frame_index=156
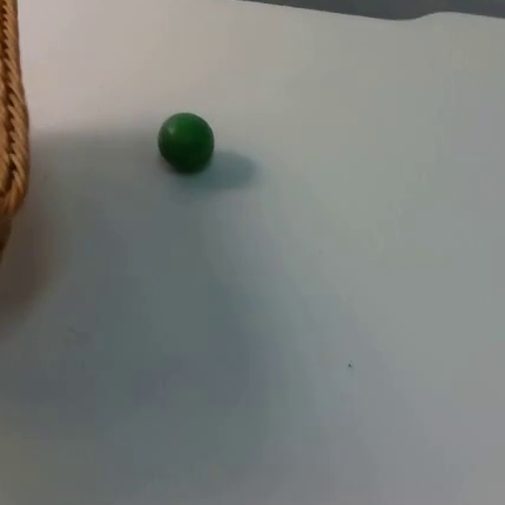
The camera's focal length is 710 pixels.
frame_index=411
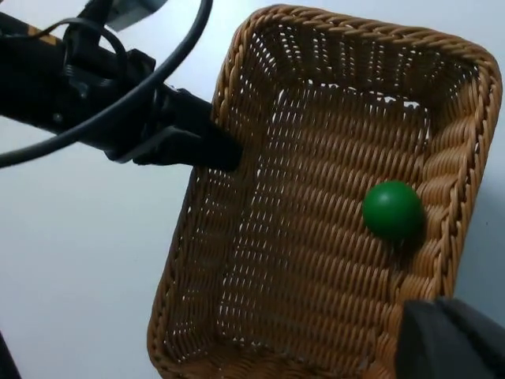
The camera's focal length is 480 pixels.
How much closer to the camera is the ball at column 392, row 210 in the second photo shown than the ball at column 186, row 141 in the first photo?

16.7 centimetres

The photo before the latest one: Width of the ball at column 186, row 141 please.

4.2 centimetres

